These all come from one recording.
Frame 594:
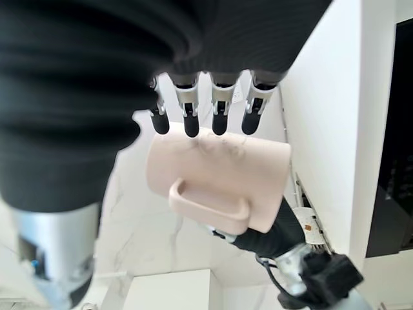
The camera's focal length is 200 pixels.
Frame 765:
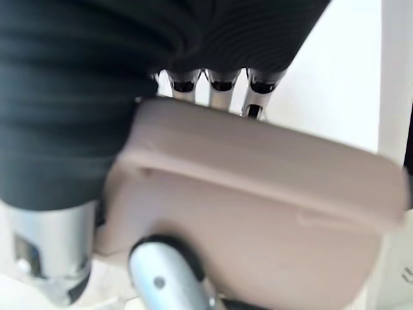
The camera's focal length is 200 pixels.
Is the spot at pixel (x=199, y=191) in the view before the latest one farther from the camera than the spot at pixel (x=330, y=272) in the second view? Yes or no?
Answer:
Yes
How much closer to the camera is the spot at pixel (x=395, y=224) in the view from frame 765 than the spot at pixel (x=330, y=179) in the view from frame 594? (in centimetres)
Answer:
39.7 cm
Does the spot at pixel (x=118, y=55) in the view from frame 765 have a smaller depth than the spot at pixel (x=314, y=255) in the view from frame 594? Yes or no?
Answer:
Yes
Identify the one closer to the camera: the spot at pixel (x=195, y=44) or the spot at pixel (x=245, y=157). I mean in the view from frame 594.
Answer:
The spot at pixel (x=195, y=44)
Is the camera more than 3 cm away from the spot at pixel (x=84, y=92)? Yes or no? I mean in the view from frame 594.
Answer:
Yes
